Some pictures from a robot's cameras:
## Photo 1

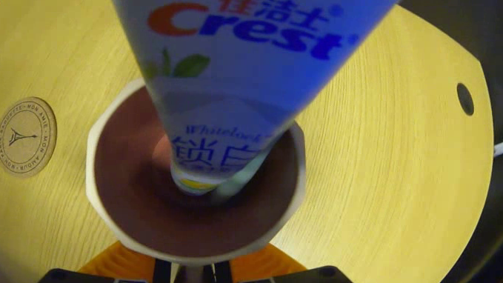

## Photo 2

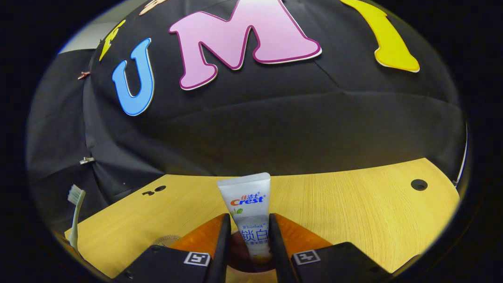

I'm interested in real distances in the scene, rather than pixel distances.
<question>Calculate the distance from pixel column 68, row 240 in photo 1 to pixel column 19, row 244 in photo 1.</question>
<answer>About 7.5 cm</answer>
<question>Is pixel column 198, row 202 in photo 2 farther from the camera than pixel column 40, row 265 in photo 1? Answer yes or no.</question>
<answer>Yes</answer>
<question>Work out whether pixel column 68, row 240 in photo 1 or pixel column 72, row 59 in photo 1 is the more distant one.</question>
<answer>Pixel column 72, row 59 in photo 1</answer>
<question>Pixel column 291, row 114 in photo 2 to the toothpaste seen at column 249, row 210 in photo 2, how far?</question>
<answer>About 28.1 cm</answer>
